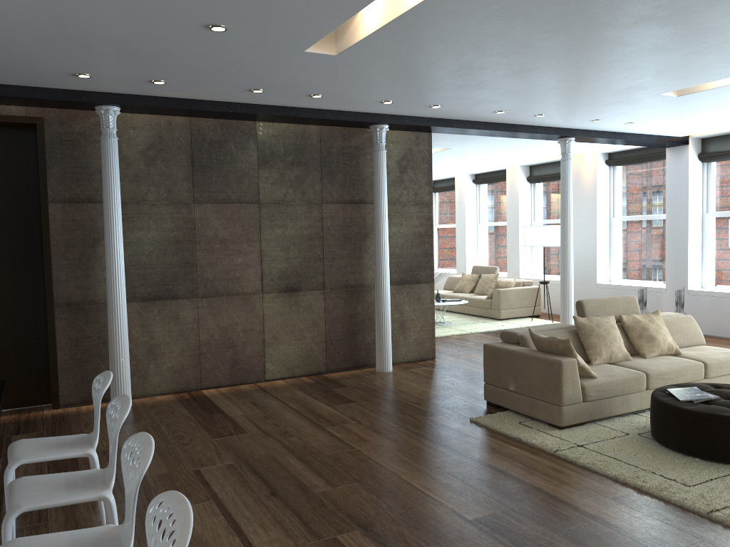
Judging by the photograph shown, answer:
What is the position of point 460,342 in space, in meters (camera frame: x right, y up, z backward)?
(1.43, -1.03, -9.43)

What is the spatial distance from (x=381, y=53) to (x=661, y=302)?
7425 mm

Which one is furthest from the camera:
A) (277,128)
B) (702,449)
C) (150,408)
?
(277,128)

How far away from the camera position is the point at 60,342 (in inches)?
242

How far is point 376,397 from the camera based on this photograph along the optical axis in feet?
20.8

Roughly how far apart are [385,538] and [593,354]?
318 cm

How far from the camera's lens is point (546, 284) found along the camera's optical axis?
37.1 ft

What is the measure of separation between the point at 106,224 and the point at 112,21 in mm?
2506

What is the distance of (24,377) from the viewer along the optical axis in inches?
245

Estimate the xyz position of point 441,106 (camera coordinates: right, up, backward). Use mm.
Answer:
(829, 1809, -6841)

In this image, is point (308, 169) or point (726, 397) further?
point (308, 169)

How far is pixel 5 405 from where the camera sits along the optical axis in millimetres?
6150

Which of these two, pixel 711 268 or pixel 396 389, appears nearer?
pixel 396 389

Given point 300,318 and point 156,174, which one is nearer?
point 156,174

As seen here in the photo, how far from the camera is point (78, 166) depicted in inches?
242

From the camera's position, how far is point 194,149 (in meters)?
6.65

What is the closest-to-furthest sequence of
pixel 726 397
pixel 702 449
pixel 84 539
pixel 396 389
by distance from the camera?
pixel 84 539
pixel 702 449
pixel 726 397
pixel 396 389

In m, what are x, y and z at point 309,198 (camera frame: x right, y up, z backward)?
(-0.64, 0.86, -7.27)

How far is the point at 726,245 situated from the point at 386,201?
5.61m

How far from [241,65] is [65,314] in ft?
9.91

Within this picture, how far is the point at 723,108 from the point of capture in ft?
24.1

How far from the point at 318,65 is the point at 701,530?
13.5ft

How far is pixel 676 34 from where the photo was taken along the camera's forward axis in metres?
4.50
